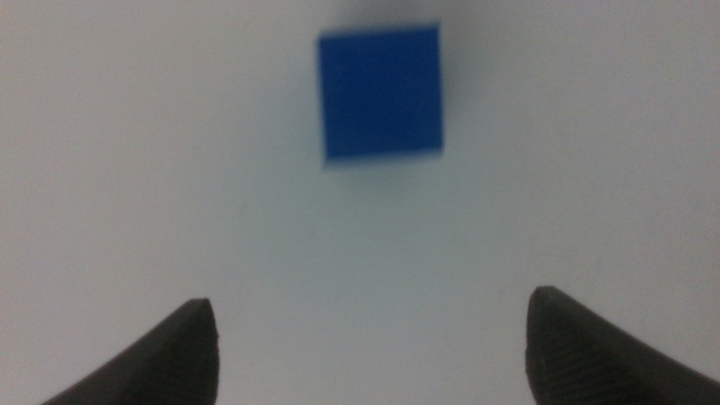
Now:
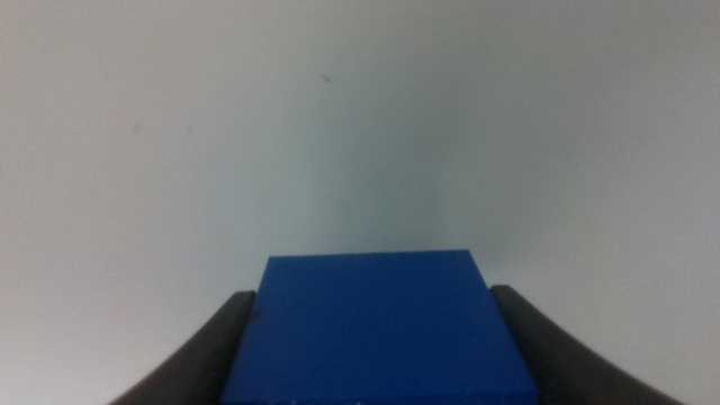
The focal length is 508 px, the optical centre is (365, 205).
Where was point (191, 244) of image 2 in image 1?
[270, 124]
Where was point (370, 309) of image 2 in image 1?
[381, 89]
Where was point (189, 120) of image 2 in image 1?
[270, 41]
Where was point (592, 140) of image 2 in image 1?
[521, 41]
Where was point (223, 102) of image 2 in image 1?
[290, 29]
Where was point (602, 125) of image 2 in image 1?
[525, 31]
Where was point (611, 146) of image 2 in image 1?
[534, 44]
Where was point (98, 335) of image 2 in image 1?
[209, 193]
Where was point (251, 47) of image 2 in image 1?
out of view
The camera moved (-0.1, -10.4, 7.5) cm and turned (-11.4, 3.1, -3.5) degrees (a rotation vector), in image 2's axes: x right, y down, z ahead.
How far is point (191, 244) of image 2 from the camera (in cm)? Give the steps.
Same point in image 1: (270, 124)
Lens distortion: small
Without the rotation = (270, 124) rotated by (11.4, -3.1, 3.5) degrees = (244, 7)
Parallax in y = 7 - 244 = -237 px
Pixels from centre = 7 - 205 = -198 px
Depth = (focal length * move down - pixels from centre * move ahead) / parallax = (508 * (-10.4) - (-198) * 7.5) / (-237) = (-5283.2 - (-1485)) / (-237) = -3798.2 / (-237) = 16.0 cm
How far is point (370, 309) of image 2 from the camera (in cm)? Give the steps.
Same point in image 1: (381, 89)
Lens distortion: small
Without the rotation = (381, 89) rotated by (11.4, -3.1, 3.5) degrees = (364, -23)
Parallax in y = -23 - 309 = -332 px
Pixels from centre = -23 - 205 = -228 px
Depth = (focal length * move down - pixels from centre * move ahead) / parallax = (508 * (-10.4) - (-228) * 7.5) / (-332) = (-5283.2 - (-1710)) / (-332) = -3573.2 / (-332) = 10.8 cm
